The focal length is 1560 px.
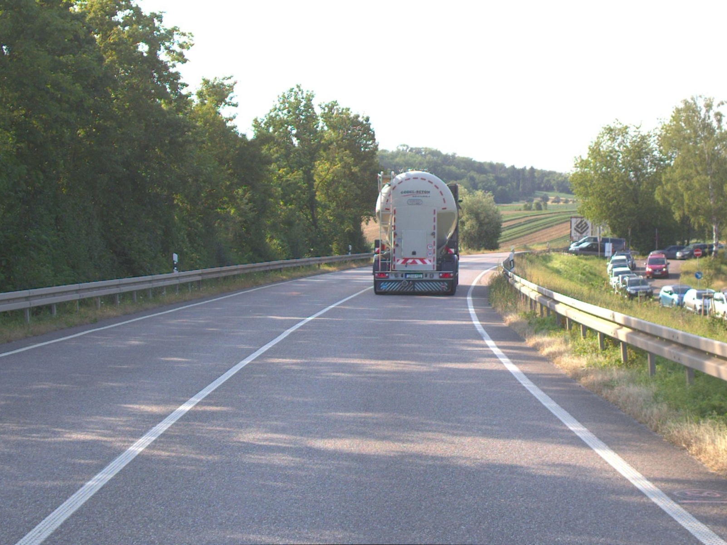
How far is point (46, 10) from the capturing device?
3438cm

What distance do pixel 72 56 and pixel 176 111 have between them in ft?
18.8

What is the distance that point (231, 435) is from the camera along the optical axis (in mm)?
12818

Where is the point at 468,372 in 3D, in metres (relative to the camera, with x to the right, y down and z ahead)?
(1.33, 1.25, 19.74)

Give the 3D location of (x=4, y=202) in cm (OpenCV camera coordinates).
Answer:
(-869, -169, 3760)

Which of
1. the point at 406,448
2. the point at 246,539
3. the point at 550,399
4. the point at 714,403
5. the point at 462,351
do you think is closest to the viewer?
the point at 246,539

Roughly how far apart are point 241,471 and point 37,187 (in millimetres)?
28889

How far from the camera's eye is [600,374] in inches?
725

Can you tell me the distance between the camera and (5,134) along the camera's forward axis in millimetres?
36635

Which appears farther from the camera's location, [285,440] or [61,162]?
[61,162]

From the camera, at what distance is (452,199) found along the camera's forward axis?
47.0m

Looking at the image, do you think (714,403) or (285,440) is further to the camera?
(714,403)

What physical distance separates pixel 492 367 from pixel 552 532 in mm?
11986

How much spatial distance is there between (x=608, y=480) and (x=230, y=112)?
2171 inches

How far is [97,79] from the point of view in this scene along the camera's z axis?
117 feet

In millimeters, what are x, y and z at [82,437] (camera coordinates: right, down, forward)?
(-2286, 1331, 12641)

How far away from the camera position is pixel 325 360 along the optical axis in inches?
842

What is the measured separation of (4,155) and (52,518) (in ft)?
92.7

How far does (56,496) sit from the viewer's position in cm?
963

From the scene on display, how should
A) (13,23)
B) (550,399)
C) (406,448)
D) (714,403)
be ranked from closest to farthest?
(406,448) → (714,403) → (550,399) → (13,23)

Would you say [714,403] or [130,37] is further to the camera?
[130,37]

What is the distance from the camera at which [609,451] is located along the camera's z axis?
39.8 feet

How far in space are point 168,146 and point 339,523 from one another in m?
40.7
